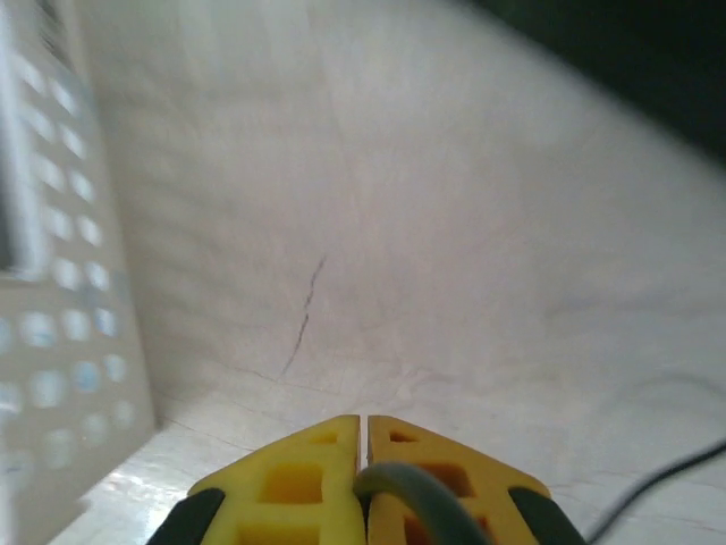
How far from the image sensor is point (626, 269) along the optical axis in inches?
6.20

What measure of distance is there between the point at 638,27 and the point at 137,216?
0.553 feet

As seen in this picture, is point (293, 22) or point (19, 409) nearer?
point (19, 409)

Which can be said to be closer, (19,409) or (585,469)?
(19,409)

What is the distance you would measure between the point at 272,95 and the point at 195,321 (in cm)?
8.7

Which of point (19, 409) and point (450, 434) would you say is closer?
point (19, 409)

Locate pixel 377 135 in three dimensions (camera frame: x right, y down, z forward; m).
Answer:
(0.007, -0.050, 0.162)

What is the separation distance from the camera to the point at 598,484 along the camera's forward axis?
155mm

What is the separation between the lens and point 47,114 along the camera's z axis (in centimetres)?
12.5

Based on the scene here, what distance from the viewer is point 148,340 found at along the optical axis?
0.162 metres

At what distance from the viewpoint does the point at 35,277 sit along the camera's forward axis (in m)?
0.105

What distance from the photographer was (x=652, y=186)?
15.8 centimetres

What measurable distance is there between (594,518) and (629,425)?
35mm

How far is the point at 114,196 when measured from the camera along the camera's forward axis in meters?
0.162

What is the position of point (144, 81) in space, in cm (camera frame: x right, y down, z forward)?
(-8.0, -7.2, 16.5)

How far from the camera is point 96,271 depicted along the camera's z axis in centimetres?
13.9

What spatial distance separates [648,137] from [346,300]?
0.403ft
